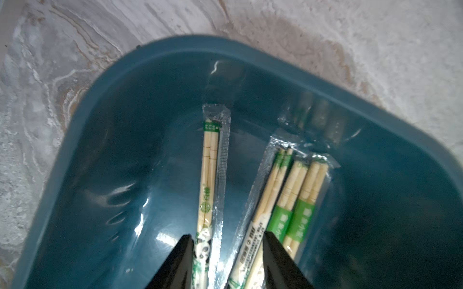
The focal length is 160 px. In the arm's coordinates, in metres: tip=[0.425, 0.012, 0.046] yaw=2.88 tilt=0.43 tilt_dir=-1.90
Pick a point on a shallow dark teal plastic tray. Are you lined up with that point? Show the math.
Shallow dark teal plastic tray: pixel (129, 202)
Spot straight below the gripper: (226, 216)
Gap right in the picture ≈ -0.072 m
Gap up in the picture ≈ 0.013 m
Picture right, in the arm's axes = (cos(yaw), sin(yaw)) = (cos(2.88), sin(2.88)) = (-0.966, 0.259)
Picture up, in the arm's axes = (-sin(yaw), cos(yaw)) = (-0.259, -0.966)
Move = gap right * picture right + gap up * picture up = -0.072 * (-0.966, 0.259) + 0.013 * (-0.259, -0.966) = (0.066, -0.031) m
Goal = tip + move = (0.425, 0.012) + (0.066, -0.031) = (0.491, -0.019) m
Distance to move = sqrt(0.066^2 + (-0.031)^2) = 0.073 m
Lined up (within 0.02 m)? 0.073 >= 0.02, so no
